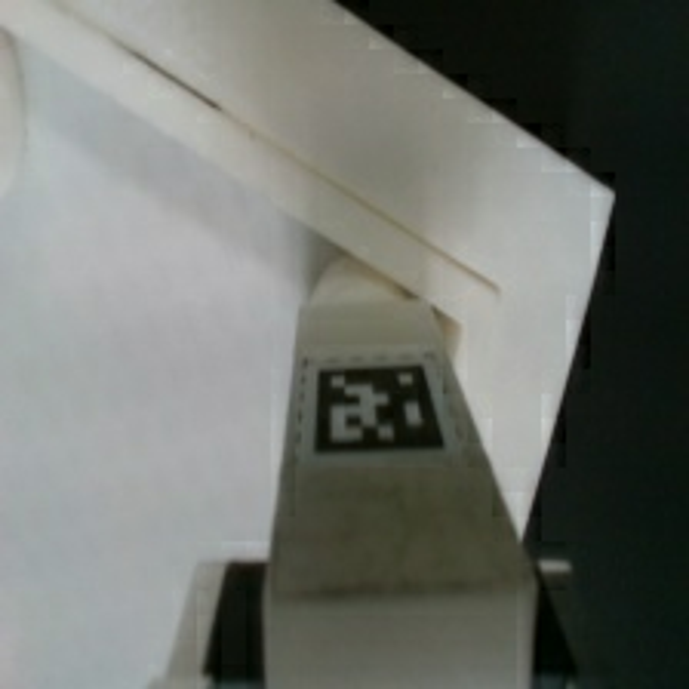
### What distance separates the point at (223, 545) from the point at (155, 296) in centimetres?
4.9 cm

### what is distance of the point at (133, 429) to the camera
I need it in centimetres.
14.8 cm

### How far from the camera would you say the point at (109, 555) is in centimetres?
15.5 cm

### If I'm looking through this camera, how far away is the point at (542, 59) in centimetres?
13.2 cm

### Could you estimate how far the point at (56, 130) is from the camera in centimetres?
13.2 cm

### Tell me the distance between the camera and the point at (229, 509). I need it in centimetres.
15.3 cm

### How far does the point at (223, 545) lie from the point of view of this shot in centimetres?
15.5 cm

### The point at (133, 429) from the point at (542, 59), distance in centimetres?
13.2 cm

